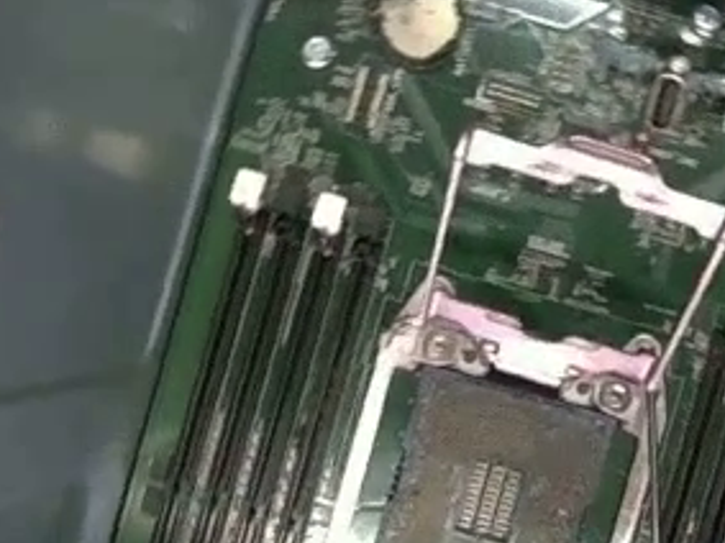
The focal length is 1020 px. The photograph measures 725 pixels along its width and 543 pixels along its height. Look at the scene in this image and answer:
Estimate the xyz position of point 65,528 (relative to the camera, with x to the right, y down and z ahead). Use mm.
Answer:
(-70, 61, 252)

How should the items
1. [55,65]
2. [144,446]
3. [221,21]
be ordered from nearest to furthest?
1. [55,65]
2. [221,21]
3. [144,446]

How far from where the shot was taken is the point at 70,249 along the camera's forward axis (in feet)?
0.68

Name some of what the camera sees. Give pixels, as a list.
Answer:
- load plate (595, 180)

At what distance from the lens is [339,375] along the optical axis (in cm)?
26.4

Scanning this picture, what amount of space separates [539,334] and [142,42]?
0.384ft

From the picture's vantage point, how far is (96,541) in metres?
0.27

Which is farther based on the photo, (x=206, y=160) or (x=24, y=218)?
(x=206, y=160)

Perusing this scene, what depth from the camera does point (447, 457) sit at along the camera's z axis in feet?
0.85

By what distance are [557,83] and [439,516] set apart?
0.12 meters

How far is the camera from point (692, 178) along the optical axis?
10.08 inches

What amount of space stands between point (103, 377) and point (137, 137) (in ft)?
0.19

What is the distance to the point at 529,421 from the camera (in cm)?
25.6

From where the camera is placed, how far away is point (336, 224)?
250 mm

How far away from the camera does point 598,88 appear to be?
0.854ft

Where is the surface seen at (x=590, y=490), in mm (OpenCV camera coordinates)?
(59, 56, 254)

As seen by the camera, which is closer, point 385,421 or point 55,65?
point 55,65
